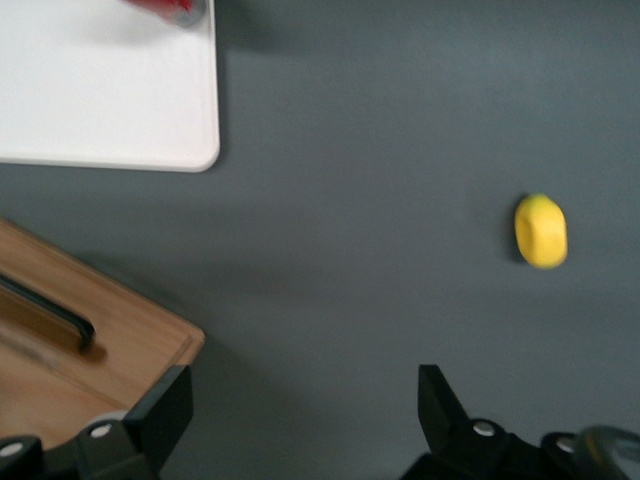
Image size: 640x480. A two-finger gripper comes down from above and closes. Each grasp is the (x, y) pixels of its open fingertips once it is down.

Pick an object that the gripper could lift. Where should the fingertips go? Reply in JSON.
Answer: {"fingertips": [[503, 238], [572, 224]]}

